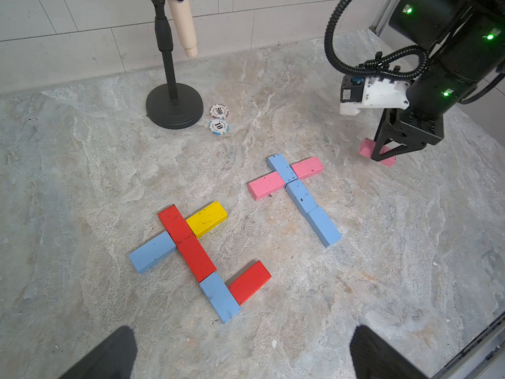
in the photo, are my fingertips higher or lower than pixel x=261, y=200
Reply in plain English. The fingertips are lower in the photo.
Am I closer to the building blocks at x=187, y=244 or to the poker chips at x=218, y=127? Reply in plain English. The building blocks, it's closer.
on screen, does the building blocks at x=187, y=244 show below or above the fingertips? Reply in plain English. The building blocks at x=187, y=244 appears above the fingertips in the picture.
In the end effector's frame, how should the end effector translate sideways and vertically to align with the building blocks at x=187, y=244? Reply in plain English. You'd move 83 mm left and 114 mm down.
